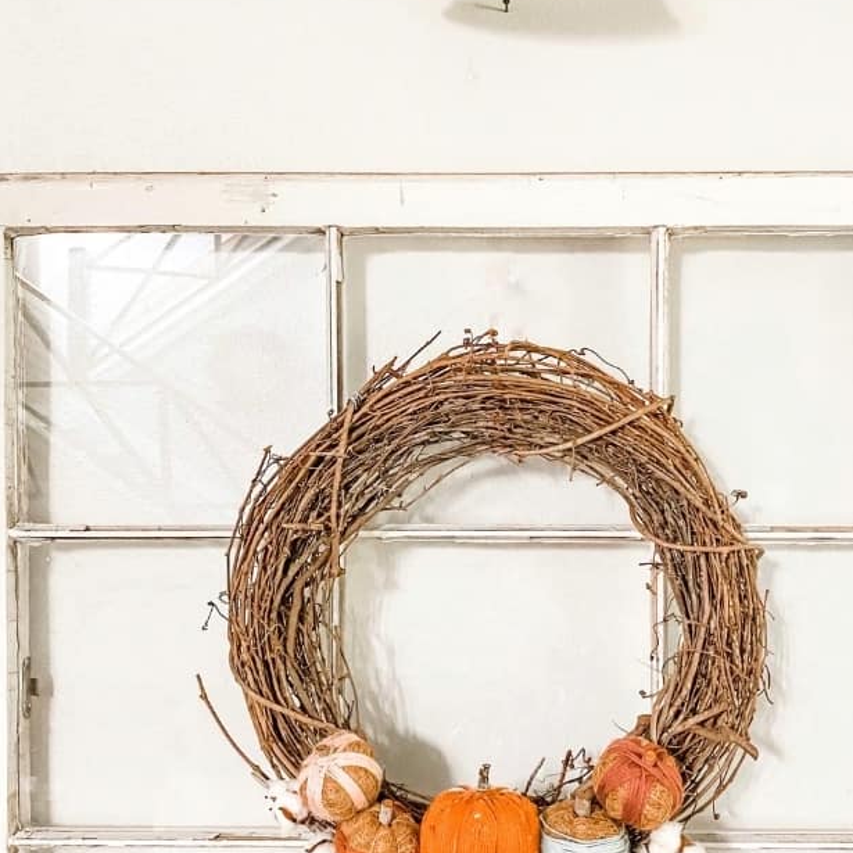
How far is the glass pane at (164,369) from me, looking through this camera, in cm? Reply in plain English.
The glass pane at (164,369) has a depth from the camera of 141.7 centimetres.
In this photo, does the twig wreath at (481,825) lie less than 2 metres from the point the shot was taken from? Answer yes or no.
yes
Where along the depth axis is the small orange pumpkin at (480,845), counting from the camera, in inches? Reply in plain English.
The z-distance from the camera to the small orange pumpkin at (480,845) is 49.6 inches.
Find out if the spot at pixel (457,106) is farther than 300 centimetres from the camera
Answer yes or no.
no
